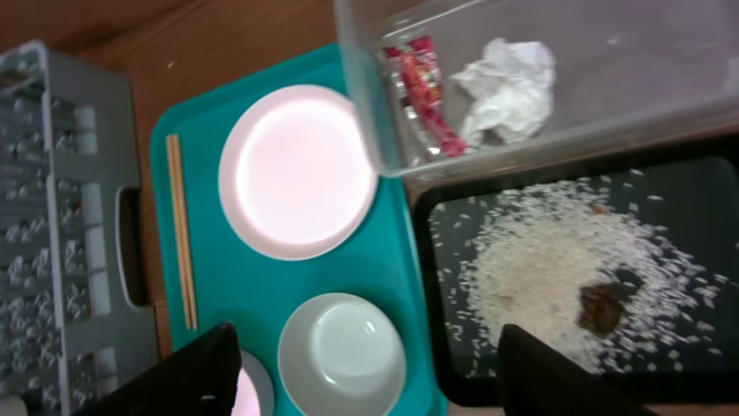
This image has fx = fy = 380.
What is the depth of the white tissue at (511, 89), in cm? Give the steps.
True size ≈ 6.6 cm
Endpoints: (469, 94), (551, 85)
Apparent size = √((551 − 469)² + (94 − 85)²) = 82 px
Depth = focal length × true size ÷ apparent size = 380 × 6.6 ÷ 82 = 30.6 cm
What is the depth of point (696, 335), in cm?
29.4
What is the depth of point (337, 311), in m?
0.380
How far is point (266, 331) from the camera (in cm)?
41.3
